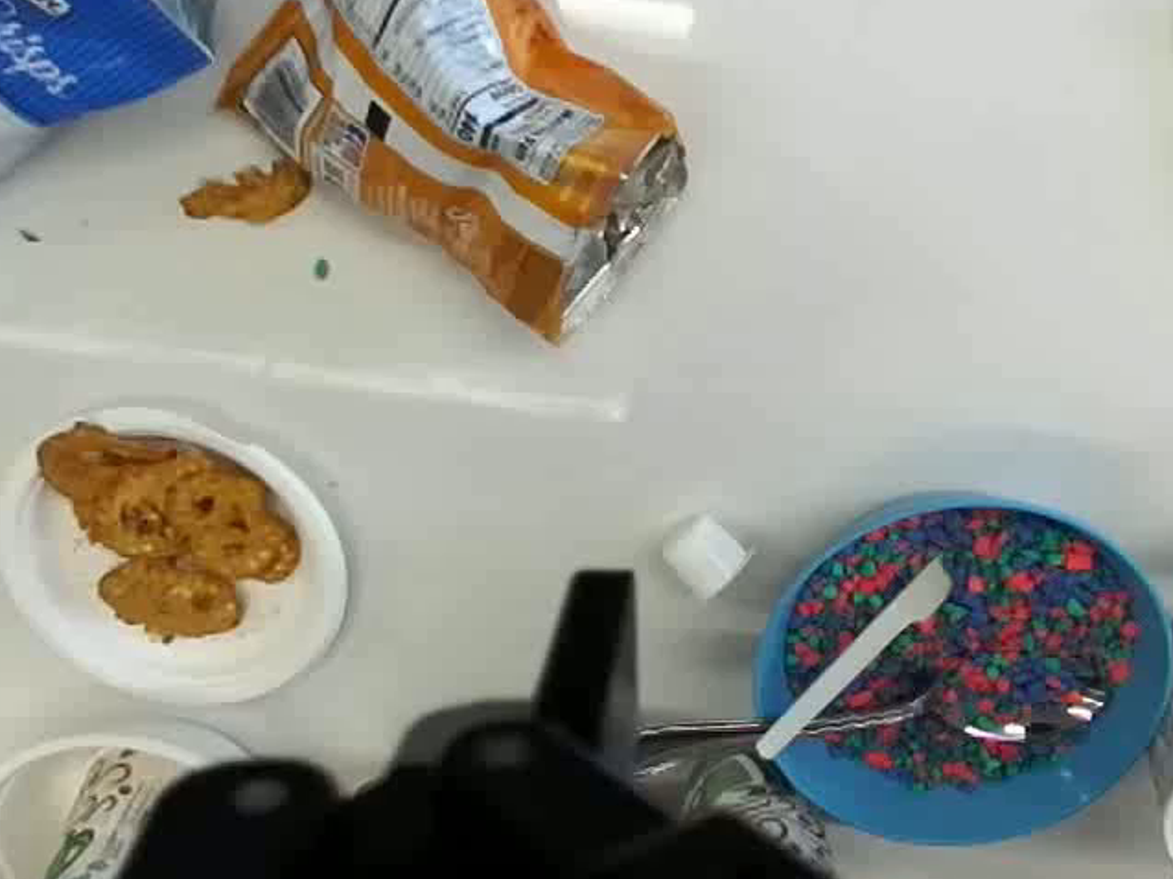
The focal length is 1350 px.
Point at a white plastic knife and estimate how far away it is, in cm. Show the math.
Pixel: (921, 599)
Edge pixels: (762, 756), (947, 571)
Size in the image = sqrt((947 - 762)**2 + (756 - 571)**2) = 262 px
Real size ~ 11.0 cm
Distance = focal length * real size / size in the image = 1350 * 11.0 / 262 = 56.7 cm
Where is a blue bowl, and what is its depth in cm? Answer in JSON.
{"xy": [936, 815], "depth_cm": 61.1}
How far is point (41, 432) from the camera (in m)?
0.58
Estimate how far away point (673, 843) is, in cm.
9.5
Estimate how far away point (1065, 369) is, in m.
0.57
